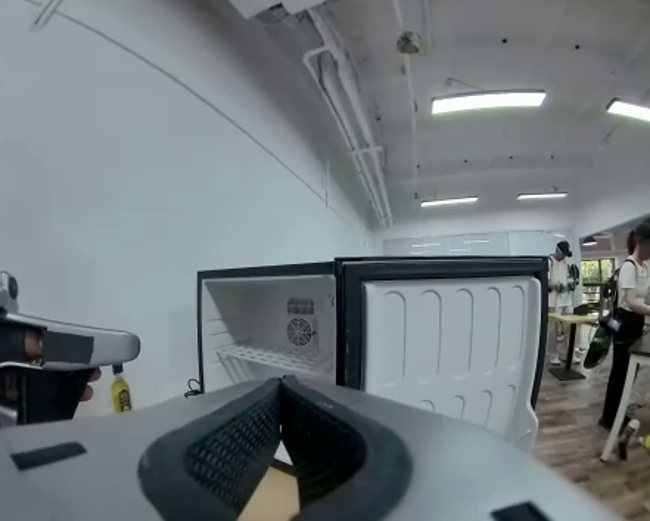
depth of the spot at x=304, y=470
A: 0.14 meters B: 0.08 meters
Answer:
B
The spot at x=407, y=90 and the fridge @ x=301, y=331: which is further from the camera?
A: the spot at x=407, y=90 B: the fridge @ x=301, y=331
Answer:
A
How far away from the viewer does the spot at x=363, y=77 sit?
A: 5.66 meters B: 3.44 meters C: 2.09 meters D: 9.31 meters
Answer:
C
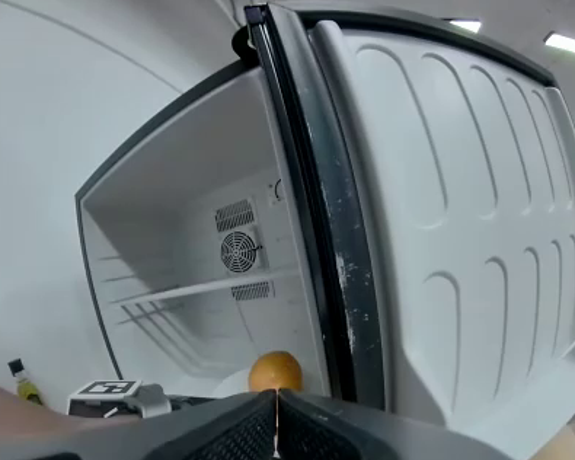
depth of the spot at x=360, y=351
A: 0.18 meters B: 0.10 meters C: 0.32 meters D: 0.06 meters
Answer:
B
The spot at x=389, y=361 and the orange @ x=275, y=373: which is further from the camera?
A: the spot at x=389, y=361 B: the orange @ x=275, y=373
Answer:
B
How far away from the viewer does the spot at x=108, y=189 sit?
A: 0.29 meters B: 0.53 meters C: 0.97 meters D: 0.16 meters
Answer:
A
